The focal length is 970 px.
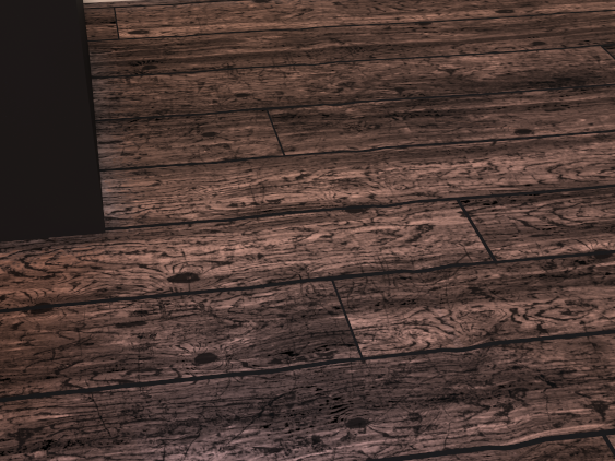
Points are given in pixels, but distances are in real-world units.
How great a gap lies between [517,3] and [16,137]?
1624mm

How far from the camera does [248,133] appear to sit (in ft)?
6.82

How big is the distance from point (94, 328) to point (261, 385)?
0.30 metres

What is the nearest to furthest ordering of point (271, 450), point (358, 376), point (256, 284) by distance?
point (271, 450) → point (358, 376) → point (256, 284)

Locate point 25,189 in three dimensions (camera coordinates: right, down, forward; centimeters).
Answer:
(-49, -7, 167)

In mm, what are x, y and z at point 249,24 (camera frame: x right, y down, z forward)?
(-153, -542, 2545)

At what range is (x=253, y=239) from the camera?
5.80 feet

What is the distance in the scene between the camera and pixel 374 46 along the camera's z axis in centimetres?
246

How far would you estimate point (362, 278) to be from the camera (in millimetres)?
1692

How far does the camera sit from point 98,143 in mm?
2023

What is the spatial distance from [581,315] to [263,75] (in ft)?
3.32

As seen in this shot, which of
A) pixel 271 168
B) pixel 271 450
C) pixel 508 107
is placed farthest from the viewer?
pixel 508 107

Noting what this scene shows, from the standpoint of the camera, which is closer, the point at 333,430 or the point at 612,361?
the point at 333,430

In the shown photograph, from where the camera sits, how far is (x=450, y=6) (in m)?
2.69

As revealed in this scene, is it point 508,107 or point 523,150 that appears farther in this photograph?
point 508,107

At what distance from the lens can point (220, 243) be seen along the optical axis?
69.2 inches

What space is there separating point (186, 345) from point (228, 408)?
0.15 meters

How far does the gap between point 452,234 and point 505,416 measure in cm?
45

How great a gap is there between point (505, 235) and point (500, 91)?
58 cm

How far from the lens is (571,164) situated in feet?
6.65

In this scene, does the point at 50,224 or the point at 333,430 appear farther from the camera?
the point at 50,224

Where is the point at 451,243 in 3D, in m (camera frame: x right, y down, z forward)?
(0.26, 0.02, 1.79)

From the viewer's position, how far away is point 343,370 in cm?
151
